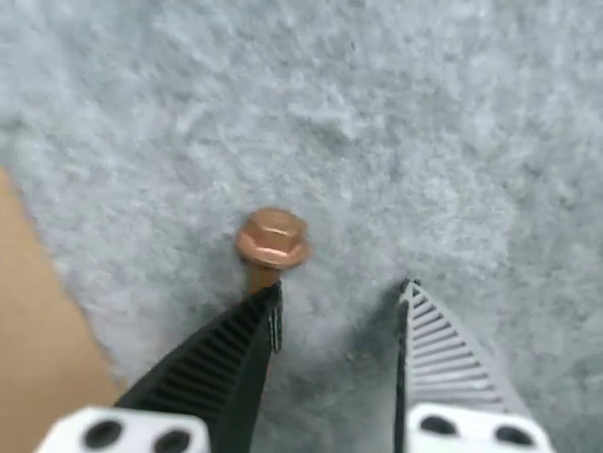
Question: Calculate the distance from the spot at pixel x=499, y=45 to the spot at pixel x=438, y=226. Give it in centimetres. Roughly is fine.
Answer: 5 centimetres

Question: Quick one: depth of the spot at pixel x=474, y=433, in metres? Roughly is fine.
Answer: 0.07 metres

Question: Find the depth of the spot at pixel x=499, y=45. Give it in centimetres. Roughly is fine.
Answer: 10 centimetres

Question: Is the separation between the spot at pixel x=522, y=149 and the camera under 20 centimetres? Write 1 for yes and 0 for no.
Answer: 1

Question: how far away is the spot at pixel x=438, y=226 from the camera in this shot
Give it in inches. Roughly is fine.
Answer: 5 inches

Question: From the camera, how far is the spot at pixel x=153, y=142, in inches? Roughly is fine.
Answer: 5 inches

